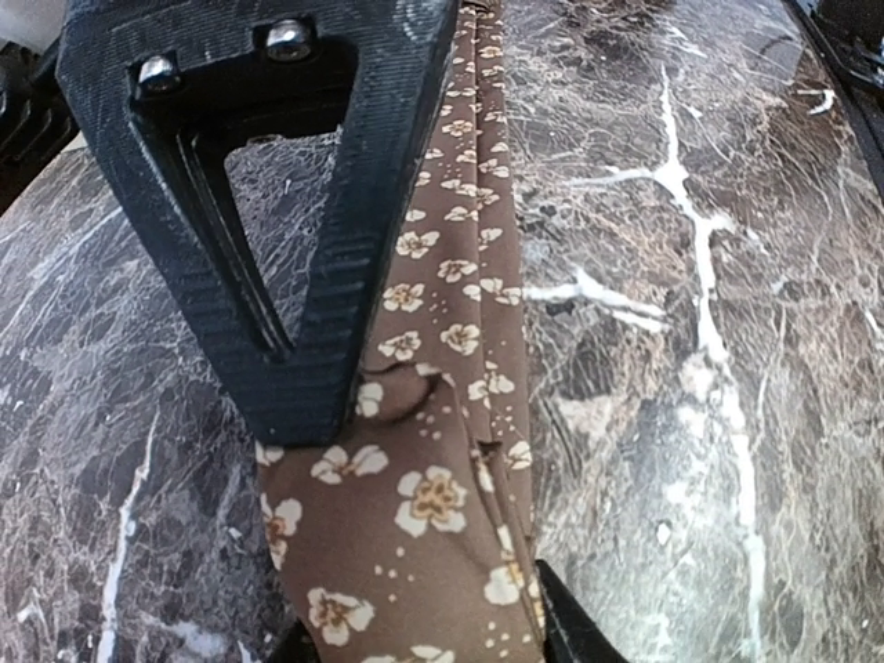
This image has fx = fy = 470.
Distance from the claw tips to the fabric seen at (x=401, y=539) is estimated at 3 centimeters.
